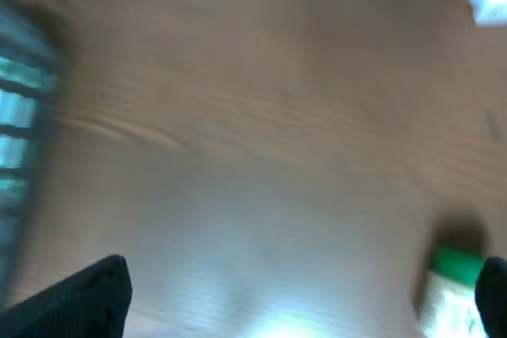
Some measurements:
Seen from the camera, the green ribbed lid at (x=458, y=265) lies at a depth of 34 cm.
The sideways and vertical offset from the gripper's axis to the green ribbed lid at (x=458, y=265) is 15 cm to the right and 18 cm down.
